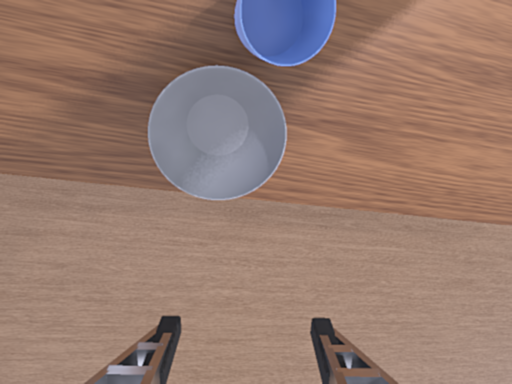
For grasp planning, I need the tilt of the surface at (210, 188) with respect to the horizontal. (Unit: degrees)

About 67°.

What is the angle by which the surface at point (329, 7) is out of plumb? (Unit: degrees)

About 1°.

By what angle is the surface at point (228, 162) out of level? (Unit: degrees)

About 45°.

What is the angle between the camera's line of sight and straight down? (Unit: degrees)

About 28°.

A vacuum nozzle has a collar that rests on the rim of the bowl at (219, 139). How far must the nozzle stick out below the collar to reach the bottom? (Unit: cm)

About 5.5 centimeters.

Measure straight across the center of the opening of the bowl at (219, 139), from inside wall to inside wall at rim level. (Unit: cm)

About 14.3 centimeters.

